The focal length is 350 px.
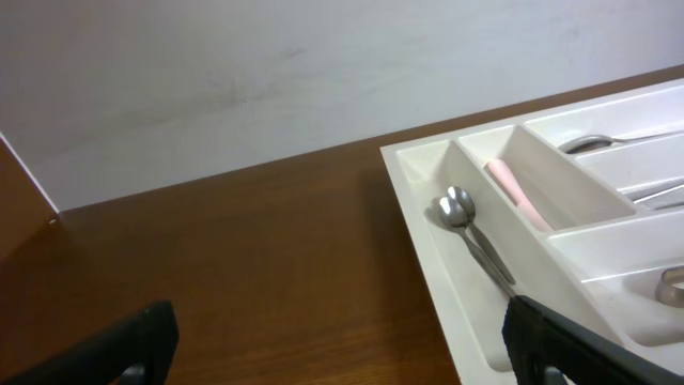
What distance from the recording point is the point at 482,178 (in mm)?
360

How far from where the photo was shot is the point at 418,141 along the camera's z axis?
45.2 centimetres

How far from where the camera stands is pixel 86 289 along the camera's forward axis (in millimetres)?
428

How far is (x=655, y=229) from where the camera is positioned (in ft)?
0.856

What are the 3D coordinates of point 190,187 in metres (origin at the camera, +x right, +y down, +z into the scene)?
(-0.273, -0.010, 0.619)

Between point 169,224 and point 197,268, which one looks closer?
point 197,268

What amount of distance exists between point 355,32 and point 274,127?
0.207 meters

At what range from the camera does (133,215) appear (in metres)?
0.579

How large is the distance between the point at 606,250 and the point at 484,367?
0.518ft

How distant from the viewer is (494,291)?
0.290 metres

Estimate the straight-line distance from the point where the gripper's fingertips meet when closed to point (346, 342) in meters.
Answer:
0.206

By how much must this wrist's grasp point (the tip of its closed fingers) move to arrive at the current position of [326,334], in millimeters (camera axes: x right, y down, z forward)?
(-14, 85, 198)

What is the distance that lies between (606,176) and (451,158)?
16.0 centimetres

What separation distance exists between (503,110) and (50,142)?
0.789 metres

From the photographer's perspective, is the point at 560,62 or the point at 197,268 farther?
the point at 560,62

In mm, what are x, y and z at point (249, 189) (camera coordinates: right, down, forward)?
(-151, -6, 556)

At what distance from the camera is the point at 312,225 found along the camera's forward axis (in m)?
0.434

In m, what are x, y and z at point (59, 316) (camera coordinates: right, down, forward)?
(-0.327, 0.141, 0.395)

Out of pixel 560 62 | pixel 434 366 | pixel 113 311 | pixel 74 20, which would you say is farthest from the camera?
pixel 560 62

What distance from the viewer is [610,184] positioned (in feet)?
1.159

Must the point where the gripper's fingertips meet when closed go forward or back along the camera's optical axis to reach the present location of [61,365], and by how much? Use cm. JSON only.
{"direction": "back", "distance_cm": 3.5}

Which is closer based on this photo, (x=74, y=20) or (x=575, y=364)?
(x=575, y=364)

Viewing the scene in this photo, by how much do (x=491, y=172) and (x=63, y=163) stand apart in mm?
713

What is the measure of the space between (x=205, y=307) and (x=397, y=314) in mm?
196

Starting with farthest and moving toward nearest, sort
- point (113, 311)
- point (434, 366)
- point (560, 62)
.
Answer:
1. point (560, 62)
2. point (113, 311)
3. point (434, 366)

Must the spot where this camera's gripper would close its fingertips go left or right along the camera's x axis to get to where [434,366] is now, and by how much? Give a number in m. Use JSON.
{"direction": "right", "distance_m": 0.066}

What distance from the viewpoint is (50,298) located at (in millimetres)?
428
